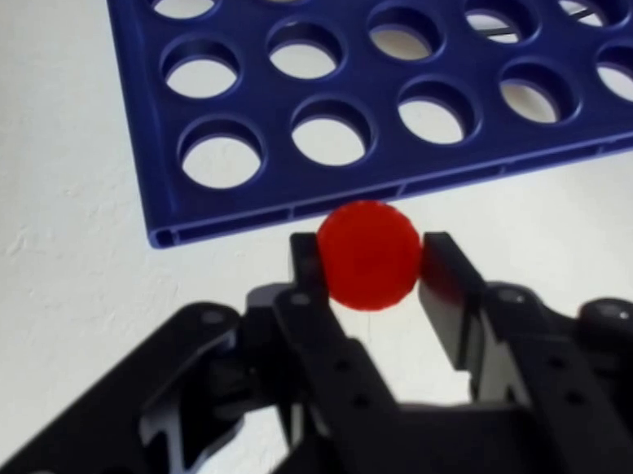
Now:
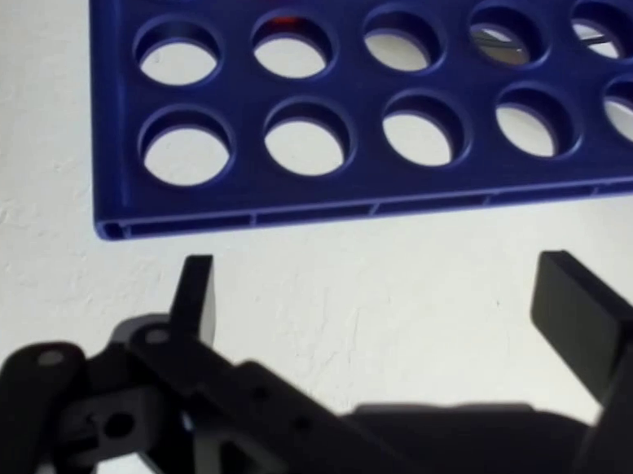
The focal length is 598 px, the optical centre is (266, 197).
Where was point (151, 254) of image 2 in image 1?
[167, 267]
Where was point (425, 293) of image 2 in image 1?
hidden
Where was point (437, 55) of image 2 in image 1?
[438, 43]
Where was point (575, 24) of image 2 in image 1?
[561, 0]
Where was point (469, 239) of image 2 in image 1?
[464, 224]
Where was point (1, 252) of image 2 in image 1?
[24, 279]
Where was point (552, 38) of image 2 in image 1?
[541, 15]
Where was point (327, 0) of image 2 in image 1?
[330, 4]
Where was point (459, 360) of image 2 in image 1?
hidden
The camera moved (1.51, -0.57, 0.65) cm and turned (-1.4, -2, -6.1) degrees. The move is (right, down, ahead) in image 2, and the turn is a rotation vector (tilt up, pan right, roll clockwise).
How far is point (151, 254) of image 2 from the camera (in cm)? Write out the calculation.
In image 1: (167, 267)
Lens distortion: small
Corrected for the turn = (167, 267) rotated by (1.4, 2, 6.1) degrees = (182, 242)
Parallax in x = 182 - 151 = 31 px
Pixels from centre = 182 - 266 = -84 px
Depth = (focal length · move right - pixels from centre · move ahead) / parallax = (598 · 1.51 - (-84) · 0.65) / 31 = (902.98 - (-54.6)) / 31 = 957.58 / 31 = 30.9 cm
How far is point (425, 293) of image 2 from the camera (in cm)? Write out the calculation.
In image 1: hidden, so can't triangulate
Depth by eye ≈ 45.2 cm
